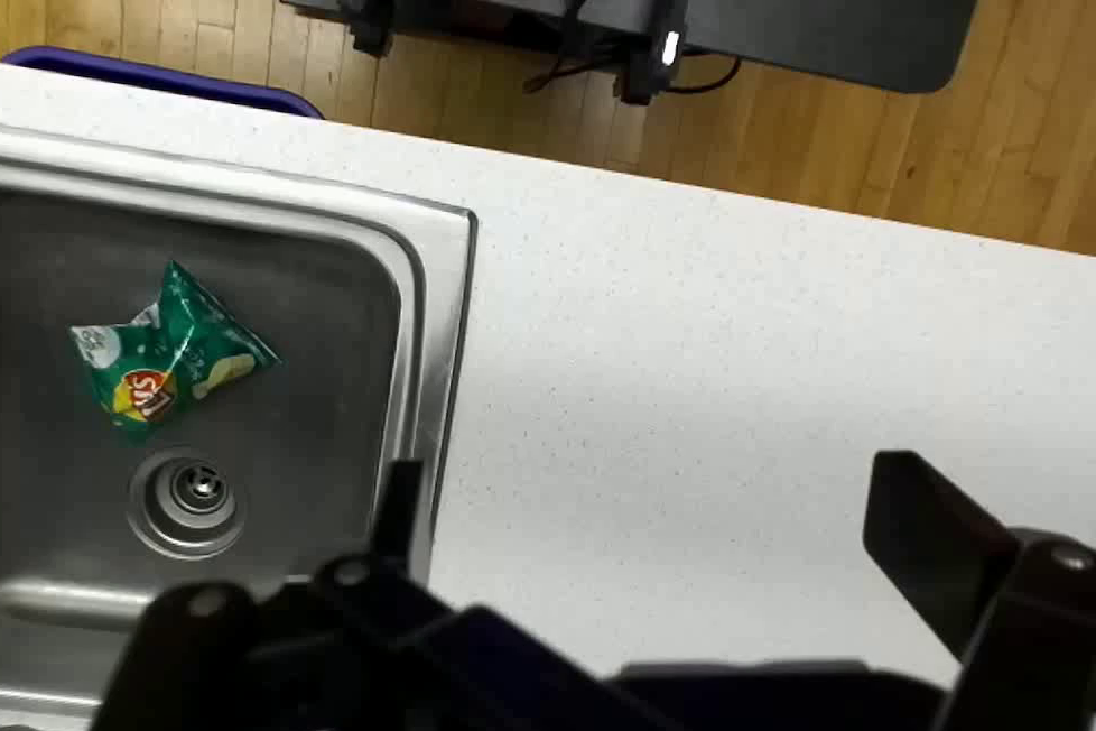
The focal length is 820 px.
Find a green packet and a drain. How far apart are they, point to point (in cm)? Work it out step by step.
Green packet: pixel (165, 357), depth ≈ 67.6 cm
Drain: pixel (185, 514), depth ≈ 81.3 cm
Offset in the image plane ≈ 15.4 cm
Depth offset = 81.3 - 67.6 = 13.7 cm
Total distance = √(offset in the image plane² + depth offset²) = √(15.4² + 13.7²) = 20.6 cm
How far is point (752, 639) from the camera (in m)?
0.708
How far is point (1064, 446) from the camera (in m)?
0.669
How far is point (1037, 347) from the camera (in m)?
0.643
